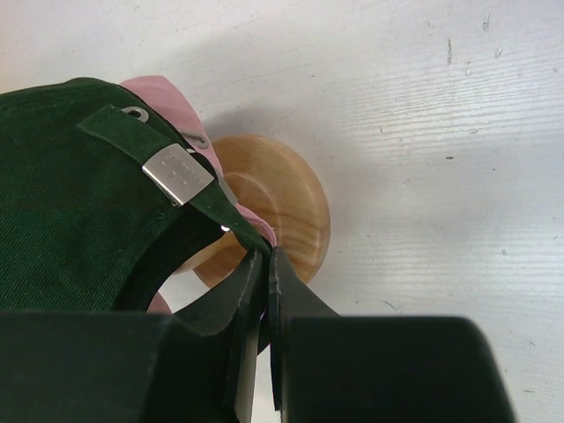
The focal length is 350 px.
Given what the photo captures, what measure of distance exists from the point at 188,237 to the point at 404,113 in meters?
0.182

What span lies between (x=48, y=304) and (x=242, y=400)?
8.4cm

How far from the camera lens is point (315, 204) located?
0.901ft

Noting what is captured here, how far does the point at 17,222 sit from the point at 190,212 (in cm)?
5.9

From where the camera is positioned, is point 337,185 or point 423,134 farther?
point 337,185

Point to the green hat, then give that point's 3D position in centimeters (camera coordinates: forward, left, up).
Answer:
(63, 195), at (12.6, 8.1, 0.8)

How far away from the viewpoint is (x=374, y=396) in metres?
0.029

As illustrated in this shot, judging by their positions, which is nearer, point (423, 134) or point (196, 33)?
point (423, 134)

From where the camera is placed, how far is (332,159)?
0.275m

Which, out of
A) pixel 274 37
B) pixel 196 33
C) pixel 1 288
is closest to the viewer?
pixel 1 288

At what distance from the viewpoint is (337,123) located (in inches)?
10.53

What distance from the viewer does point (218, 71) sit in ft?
1.006

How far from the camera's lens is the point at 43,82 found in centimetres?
42.2

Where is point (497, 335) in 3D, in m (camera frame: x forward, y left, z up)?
(0.245, -0.155, -0.085)

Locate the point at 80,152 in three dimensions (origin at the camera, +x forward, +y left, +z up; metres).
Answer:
(0.138, 0.081, 0.026)

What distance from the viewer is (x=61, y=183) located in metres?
0.129

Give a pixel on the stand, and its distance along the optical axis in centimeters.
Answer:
(273, 202), 28.3 centimeters

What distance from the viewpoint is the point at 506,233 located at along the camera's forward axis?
23.0cm

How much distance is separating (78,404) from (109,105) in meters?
0.157
